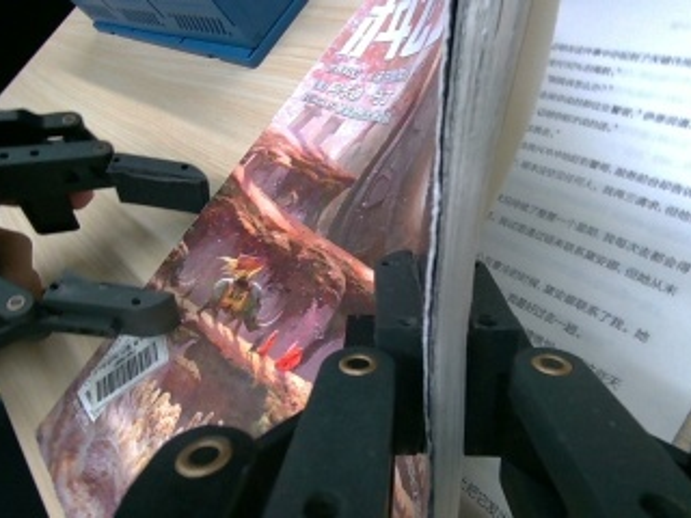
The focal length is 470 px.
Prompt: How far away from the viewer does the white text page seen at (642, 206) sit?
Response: 123 mm

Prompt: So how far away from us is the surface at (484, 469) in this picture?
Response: 96 mm

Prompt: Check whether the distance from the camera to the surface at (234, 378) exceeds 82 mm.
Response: yes

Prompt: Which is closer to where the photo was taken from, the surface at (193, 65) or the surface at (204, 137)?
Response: the surface at (204, 137)

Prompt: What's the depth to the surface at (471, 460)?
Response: 99 mm

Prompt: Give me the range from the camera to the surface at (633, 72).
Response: 142 mm

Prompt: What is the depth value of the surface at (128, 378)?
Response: 200 mm

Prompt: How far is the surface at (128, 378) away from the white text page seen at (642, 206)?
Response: 198 mm

